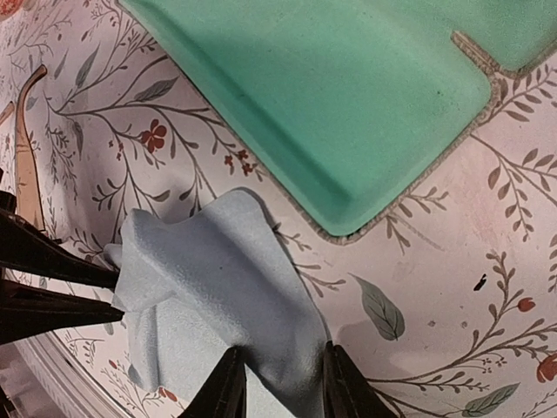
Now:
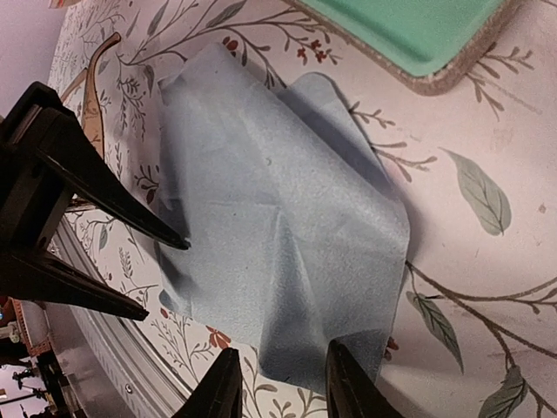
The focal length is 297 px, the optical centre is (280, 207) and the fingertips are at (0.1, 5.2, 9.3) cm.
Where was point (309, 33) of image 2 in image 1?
[237, 140]
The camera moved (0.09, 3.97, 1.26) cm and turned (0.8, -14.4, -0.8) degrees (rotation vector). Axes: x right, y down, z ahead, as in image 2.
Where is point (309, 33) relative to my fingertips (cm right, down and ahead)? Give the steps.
Same point in image 1: (237, 140)
Lens distortion: too large to triangulate
Depth ~ 9.4 cm
Right of the camera ~ 1.1 cm
Down from the camera ~ -6.3 cm
Offset = (right, down, depth) - fingertips = (1.1, -6.3, 9.4) - (0.1, 5.2, 9.3) = (1.0, -11.5, 0.1) cm
Would closing now pinch that exact spot? no
